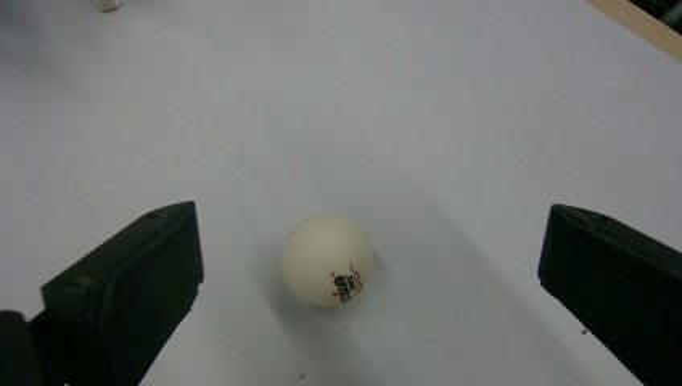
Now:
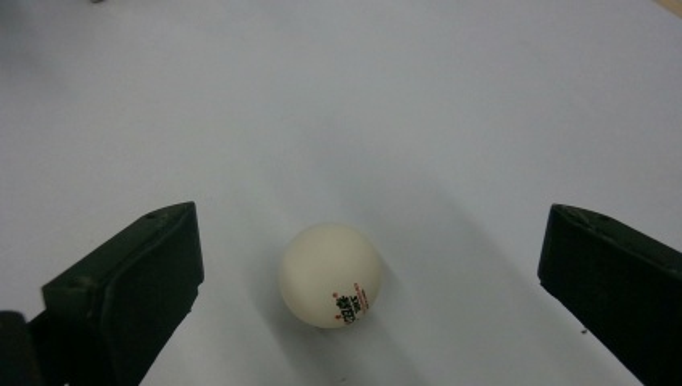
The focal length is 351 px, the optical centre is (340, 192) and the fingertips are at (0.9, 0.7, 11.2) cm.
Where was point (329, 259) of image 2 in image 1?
[327, 243]
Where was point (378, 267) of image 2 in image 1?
[370, 252]
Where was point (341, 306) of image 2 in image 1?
[338, 284]
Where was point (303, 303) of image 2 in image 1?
[303, 283]
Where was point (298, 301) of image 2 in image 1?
[298, 282]
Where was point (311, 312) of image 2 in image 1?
[310, 291]
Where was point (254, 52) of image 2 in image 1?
[254, 60]
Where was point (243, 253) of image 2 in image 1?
[246, 242]
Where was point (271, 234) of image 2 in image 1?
[271, 225]
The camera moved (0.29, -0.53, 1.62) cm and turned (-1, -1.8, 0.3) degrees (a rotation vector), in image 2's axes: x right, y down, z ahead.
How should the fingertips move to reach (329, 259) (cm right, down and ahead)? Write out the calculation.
In image 1: (327, 243)
Lens distortion: small
Corrected for the turn = (327, 243) rotated by (1, 1.8, -0.3) degrees = (338, 237)
Disparity in y = 237 - 259 = -22 px
Pixels from centre = 237 - 192 = 45 px
Depth = (focal length · move down - pixels from centre · move ahead) / disparity = (351 · (-0.53) - 45 · 1.62) / (-22) = (-186.03 - 72.9) / (-22) = -258.93 / (-22) = 11.8 cm
Right of the camera = (x - centre x) · depth / focal length = (329 - 340) · 11.8 / 351 = -0.4 cm
Down from the camera = (y - centre y) · depth / focal length = (259 - 192) · 11.8 / 351 = 2.3 cm
Offset = (right, down, depth) - fingertips = (-0.4, 2.3, 11.8) - (0.9, 0.7, 11.2) = (-1.3, 1.6, 0.6) cm
If I closed now, would that point be between the fingertips? maybe
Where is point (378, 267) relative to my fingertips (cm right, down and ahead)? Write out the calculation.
In image 1: (370, 252)
Lens distortion: small
Corrected for the turn = (370, 252) rotated by (1, 1.8, -0.3) degrees = (381, 246)
Disparity in y = 246 - 267 = -21 px
Pixels from centre = 246 - 192 = 54 px
Depth = (focal length · move down - pixels from centre · move ahead) / disparity = (351 · (-0.53) - 54 · 1.62) / (-21) = (-186.03 - 87.48) / (-21) = -273.51 / (-21) = 13.0 cm
Right of the camera = (x - centre x) · depth / focal length = (378 - 340) · 13.0 / 351 = 1.4 cm
Down from the camera = (y - centre y) · depth / focal length = (267 - 192) · 13.0 / 351 = 2.8 cm
Offset = (right, down, depth) - fingertips = (1.4, 2.8, 13.0) - (0.9, 0.7, 11.2) = (0.5, 2.1, 1.8) cm
If I closed now, would that point be between the fingertips? no
